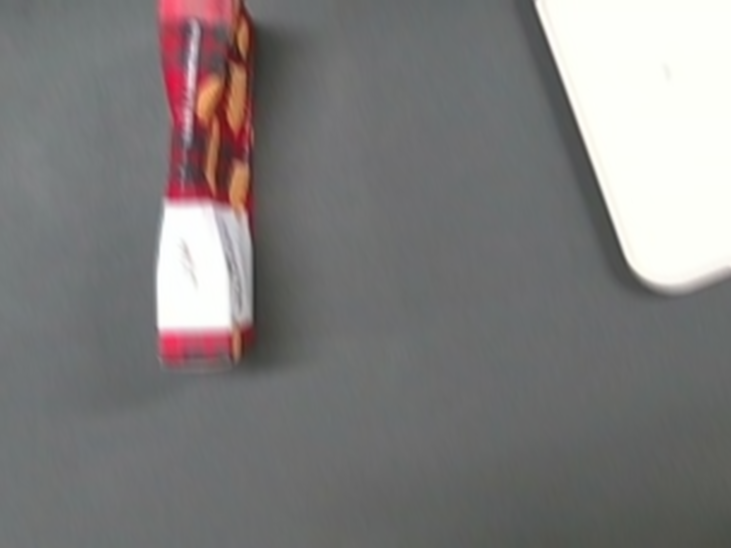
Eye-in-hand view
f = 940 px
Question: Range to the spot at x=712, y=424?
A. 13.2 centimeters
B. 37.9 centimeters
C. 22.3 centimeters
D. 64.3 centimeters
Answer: D.

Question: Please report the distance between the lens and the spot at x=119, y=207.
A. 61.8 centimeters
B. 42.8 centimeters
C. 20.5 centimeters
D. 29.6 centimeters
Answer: A.

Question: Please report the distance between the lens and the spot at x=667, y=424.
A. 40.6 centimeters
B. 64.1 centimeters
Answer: B.

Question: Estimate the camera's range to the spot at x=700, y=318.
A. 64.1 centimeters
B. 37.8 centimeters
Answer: A.

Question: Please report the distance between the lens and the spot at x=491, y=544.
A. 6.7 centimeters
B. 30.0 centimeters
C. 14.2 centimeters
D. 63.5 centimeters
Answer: D.

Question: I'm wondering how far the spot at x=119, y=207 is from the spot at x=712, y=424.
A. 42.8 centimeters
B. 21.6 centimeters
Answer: A.

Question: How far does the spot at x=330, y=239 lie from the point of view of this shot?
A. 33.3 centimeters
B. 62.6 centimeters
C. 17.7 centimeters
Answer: B.

